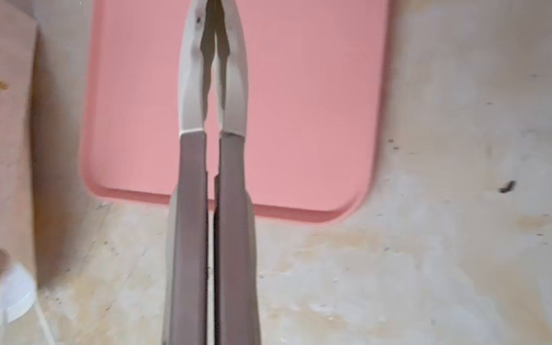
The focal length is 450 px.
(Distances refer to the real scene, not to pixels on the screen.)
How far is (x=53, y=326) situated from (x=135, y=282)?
0.12m

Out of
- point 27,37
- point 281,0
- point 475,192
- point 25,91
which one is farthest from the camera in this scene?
point 27,37

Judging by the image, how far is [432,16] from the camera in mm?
291

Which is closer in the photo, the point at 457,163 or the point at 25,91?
the point at 457,163

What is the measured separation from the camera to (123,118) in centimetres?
39.3

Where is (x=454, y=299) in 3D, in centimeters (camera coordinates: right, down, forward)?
(9.7, 6.8, 27.0)

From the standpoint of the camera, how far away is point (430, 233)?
27.9 centimetres

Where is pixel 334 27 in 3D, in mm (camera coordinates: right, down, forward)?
(35, -88, 313)

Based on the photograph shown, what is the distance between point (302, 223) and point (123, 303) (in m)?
0.19

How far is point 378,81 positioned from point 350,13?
0.05 metres

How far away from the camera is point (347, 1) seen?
0.31 m

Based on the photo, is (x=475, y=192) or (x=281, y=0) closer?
(x=475, y=192)

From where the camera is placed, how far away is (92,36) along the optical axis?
0.41m

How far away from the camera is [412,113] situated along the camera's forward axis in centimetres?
29.0

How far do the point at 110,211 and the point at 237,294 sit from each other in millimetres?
338

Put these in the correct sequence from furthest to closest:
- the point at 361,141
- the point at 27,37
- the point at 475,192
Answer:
the point at 27,37 → the point at 361,141 → the point at 475,192

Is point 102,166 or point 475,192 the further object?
point 102,166

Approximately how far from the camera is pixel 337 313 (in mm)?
297

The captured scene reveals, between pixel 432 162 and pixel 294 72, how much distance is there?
0.11 m

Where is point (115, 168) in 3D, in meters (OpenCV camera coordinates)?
(-0.147, -0.003, 0.392)

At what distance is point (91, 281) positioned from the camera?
0.40 meters

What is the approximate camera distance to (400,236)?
0.28m

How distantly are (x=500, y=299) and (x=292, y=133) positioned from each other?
0.15 meters
